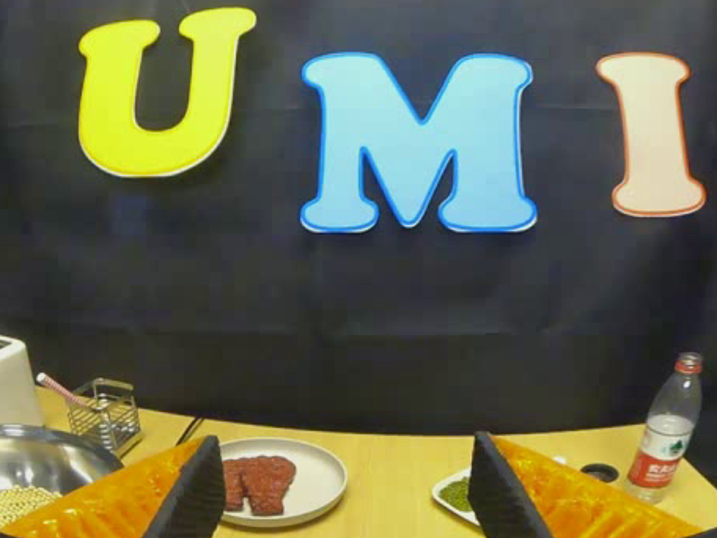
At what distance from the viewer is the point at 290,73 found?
2.440 feet

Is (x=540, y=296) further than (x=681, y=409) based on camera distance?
Yes

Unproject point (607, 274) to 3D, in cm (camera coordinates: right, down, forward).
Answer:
(39.4, 1.5, 73.1)

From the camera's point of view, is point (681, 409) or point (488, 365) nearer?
point (681, 409)

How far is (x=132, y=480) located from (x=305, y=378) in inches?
27.64

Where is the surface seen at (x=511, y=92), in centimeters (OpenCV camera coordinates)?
(24.1, -30.8, 71.6)

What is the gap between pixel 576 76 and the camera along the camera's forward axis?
27.62 inches

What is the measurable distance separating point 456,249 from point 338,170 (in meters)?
0.23

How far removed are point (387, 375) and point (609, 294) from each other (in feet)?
1.26

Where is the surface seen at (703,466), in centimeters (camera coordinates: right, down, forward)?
(62.7, 42.3, 69.9)

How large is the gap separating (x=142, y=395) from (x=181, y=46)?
0.70 m

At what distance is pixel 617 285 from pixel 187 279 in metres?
0.69

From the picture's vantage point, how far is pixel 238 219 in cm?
77.8

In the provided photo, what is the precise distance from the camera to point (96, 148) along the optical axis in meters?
0.76

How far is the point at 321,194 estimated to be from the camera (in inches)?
30.00

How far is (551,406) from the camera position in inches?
30.14

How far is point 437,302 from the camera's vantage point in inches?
30.32

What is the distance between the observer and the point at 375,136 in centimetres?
74.2

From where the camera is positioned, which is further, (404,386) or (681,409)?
(404,386)

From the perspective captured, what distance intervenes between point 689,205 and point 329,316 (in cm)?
62.5

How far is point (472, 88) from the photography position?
2.366 ft
